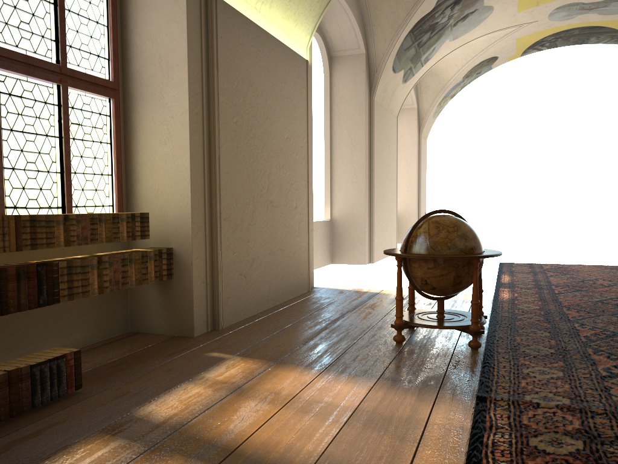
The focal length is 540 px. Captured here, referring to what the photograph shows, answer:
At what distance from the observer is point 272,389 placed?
4359 mm

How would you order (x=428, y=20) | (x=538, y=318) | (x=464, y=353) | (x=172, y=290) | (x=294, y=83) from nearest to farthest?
1. (x=464, y=353)
2. (x=172, y=290)
3. (x=538, y=318)
4. (x=294, y=83)
5. (x=428, y=20)

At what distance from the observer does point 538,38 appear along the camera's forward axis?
1901 centimetres

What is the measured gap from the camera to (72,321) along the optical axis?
562cm

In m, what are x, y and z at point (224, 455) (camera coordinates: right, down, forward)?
(-0.51, 1.28, 3.22)

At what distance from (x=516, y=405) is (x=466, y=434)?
2.11ft

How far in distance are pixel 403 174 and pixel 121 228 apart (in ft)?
54.7

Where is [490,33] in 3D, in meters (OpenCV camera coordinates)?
(5.73, -6.61, 16.92)

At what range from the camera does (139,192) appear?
20.6 feet

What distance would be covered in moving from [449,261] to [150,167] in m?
3.53

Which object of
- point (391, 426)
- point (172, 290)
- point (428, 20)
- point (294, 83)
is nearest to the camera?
point (391, 426)

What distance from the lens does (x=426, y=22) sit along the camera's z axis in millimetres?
13413

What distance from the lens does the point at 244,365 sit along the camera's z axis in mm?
5028

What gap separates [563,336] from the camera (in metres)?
5.92

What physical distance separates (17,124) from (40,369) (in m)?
2.37

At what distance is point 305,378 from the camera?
464 centimetres

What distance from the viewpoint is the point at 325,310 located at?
7638 mm

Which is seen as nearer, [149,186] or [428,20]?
[149,186]

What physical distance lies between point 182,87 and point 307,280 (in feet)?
14.3

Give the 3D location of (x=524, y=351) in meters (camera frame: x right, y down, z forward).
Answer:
(2.15, 1.09, 5.33)

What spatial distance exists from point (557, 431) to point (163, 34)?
17.9ft

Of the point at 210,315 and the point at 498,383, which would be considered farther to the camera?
the point at 210,315

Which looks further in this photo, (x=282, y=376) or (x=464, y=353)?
(x=464, y=353)
